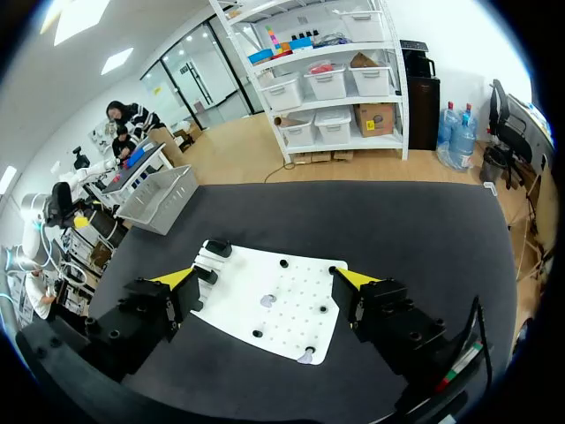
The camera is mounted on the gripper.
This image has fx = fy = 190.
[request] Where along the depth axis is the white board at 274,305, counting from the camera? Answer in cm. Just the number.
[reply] 25.2
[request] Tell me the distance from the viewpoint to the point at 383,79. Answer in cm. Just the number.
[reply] 88.2
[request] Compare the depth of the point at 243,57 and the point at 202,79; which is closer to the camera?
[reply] point at 243,57
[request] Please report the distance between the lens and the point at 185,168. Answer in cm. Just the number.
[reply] 56.9
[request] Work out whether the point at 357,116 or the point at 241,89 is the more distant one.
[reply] point at 241,89
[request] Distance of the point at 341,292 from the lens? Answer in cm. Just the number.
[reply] 9.6
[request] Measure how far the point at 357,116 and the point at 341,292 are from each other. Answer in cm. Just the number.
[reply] 172.3
